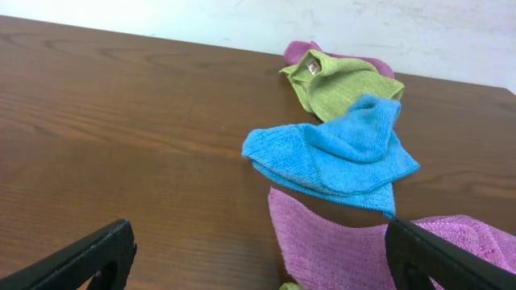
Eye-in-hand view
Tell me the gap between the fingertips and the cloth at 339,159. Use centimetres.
25.4 cm.
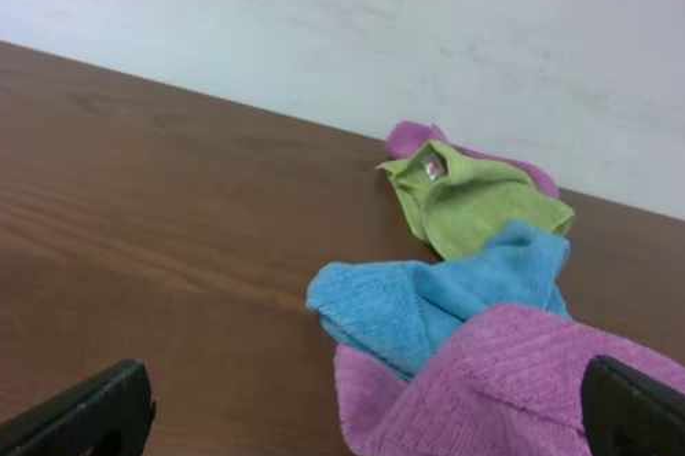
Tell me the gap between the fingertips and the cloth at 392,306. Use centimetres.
19.2 cm.
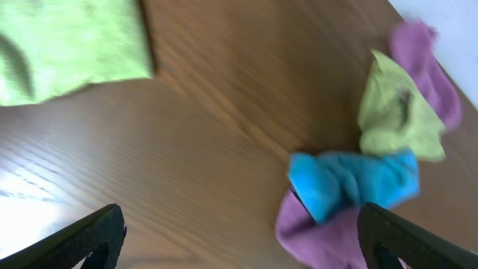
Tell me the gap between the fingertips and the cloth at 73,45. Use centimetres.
24.7 cm.
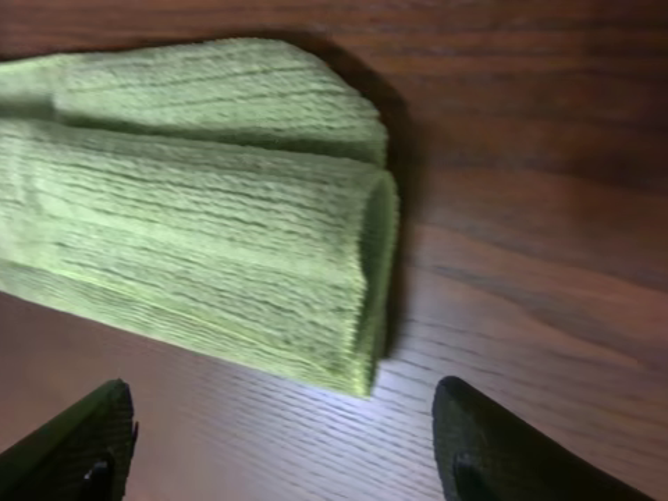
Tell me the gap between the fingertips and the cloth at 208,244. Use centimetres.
7.7 cm.
